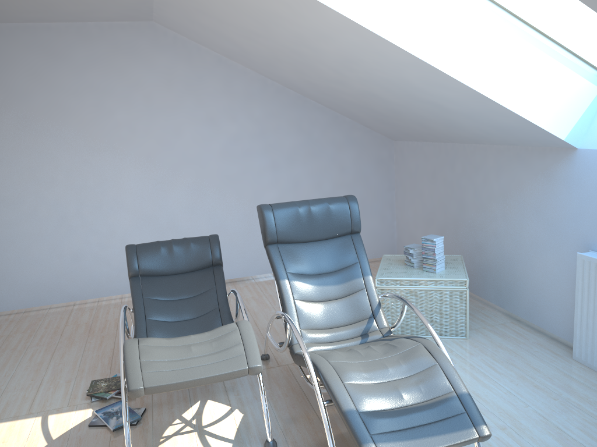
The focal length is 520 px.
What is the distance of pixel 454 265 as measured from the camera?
4459 mm

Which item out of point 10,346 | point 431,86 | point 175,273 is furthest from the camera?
point 10,346

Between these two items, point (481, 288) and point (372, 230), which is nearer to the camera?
point (481, 288)

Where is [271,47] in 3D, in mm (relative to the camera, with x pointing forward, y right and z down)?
(4417, -227, -1507)

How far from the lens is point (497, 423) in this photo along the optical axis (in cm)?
304

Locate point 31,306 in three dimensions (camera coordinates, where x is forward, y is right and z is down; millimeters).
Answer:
(5548, -2868, 892)

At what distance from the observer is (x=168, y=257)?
4.05 metres

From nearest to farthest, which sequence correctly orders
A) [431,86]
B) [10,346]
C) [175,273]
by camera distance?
[431,86]
[175,273]
[10,346]

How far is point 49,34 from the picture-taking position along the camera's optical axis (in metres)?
5.16

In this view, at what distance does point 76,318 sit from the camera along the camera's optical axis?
524 centimetres

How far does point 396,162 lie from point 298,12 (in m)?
3.36

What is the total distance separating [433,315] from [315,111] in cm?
290

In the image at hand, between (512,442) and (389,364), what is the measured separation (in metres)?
0.84

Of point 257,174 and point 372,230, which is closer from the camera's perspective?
point 257,174

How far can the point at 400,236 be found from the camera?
6485 millimetres

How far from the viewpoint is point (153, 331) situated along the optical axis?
3587 millimetres

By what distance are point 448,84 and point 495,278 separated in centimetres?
208

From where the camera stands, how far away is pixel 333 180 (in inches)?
246

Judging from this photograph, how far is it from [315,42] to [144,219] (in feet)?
9.69

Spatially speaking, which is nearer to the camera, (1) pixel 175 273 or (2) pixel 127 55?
(1) pixel 175 273

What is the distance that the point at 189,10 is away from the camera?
4.35 meters

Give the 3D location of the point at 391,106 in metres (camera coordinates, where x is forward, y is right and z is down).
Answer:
(4.71, 0.85, -1.07)

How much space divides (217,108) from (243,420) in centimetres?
358
